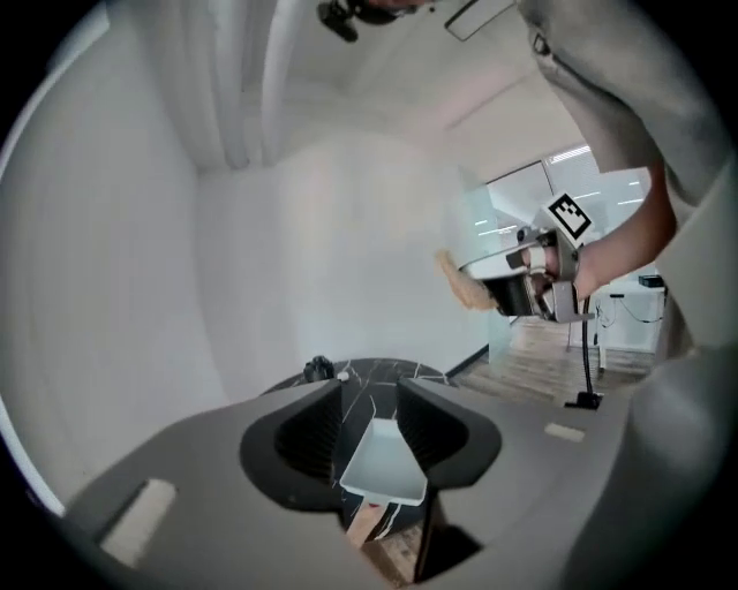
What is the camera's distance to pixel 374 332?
117.1 cm

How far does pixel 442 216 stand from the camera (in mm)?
1554

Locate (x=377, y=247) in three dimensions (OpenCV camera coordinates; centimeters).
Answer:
(6.0, -32.9, 120.9)

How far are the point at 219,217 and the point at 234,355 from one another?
0.779 meters

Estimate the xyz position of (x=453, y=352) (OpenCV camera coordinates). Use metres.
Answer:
(0.821, 0.571, 1.546)

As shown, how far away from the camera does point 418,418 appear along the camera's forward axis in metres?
0.071

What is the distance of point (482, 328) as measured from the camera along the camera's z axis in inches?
70.52

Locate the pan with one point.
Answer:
[381,462]

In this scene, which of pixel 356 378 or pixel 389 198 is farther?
pixel 389 198

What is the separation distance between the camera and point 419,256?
4.532 ft

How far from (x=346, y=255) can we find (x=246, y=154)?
0.888m

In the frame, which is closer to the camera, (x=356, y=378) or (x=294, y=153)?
(x=356, y=378)

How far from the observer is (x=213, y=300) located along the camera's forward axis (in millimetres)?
747

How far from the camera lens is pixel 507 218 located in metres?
2.393

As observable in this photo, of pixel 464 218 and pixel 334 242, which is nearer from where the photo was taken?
pixel 334 242

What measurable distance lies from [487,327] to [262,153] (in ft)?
8.609

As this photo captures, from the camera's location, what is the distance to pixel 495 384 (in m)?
1.379

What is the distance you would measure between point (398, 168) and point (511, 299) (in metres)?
1.608
